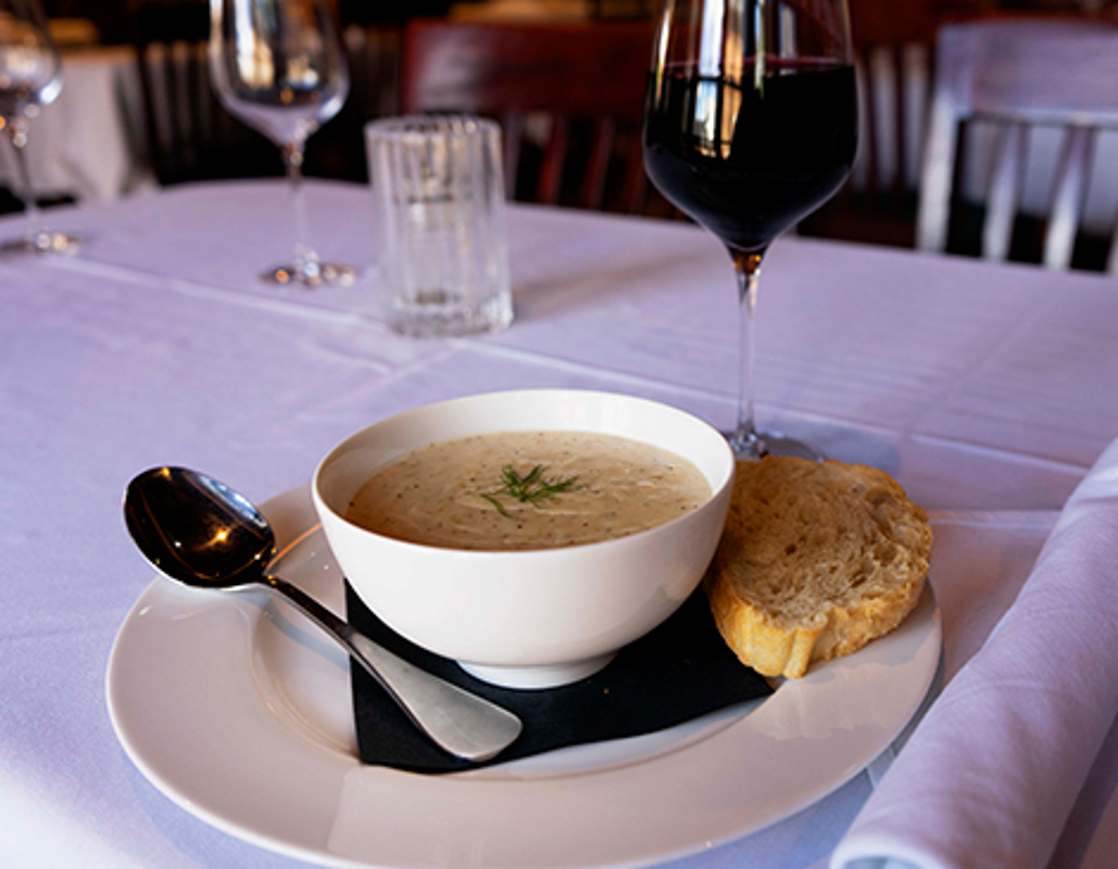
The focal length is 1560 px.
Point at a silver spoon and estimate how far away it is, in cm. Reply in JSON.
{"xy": [243, 553], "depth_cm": 54.2}
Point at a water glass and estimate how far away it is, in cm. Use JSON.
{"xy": [441, 224], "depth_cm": 86.4}
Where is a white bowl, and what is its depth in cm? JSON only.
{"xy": [529, 586], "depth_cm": 45.3}
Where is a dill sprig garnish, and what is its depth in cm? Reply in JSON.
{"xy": [529, 486], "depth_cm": 51.4}
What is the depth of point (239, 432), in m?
0.718
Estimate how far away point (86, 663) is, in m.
0.518
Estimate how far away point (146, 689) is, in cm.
47.0
